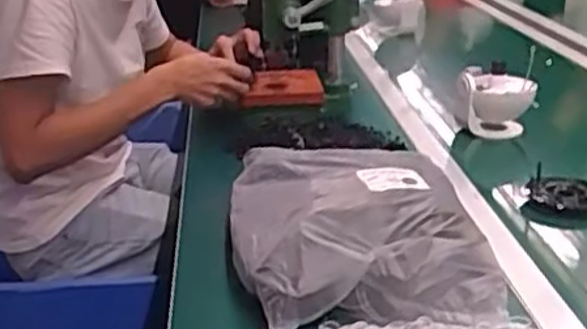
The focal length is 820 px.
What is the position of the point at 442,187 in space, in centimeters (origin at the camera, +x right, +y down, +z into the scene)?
(16.5, 2.5, 92.3)

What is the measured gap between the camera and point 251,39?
4.633 feet

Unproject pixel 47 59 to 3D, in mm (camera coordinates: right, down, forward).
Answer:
(-337, -144, 1109)

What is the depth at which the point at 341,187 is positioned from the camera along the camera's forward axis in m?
0.889

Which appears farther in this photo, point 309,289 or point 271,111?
point 271,111

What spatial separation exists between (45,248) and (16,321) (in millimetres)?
151

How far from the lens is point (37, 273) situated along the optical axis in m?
1.359

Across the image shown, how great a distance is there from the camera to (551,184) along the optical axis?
3.458 ft

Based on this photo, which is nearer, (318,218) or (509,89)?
(318,218)

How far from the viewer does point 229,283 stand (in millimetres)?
857

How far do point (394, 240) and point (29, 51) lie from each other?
0.614m

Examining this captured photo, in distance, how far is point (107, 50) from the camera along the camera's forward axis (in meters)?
1.223

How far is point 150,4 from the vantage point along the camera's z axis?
1500mm

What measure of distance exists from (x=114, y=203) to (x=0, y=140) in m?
0.277

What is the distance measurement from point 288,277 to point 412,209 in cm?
16.8

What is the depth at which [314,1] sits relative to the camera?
1323 mm

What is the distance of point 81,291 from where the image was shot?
121.7 cm

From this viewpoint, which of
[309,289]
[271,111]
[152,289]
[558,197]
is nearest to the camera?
[309,289]

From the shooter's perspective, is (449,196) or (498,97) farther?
(498,97)

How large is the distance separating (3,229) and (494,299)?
868mm

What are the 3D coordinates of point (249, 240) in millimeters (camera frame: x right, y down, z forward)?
(-46, 79, 851)

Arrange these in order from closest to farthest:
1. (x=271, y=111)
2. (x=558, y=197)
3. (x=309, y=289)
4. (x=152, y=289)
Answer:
(x=309, y=289), (x=558, y=197), (x=152, y=289), (x=271, y=111)

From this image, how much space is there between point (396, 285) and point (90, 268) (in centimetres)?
73.4
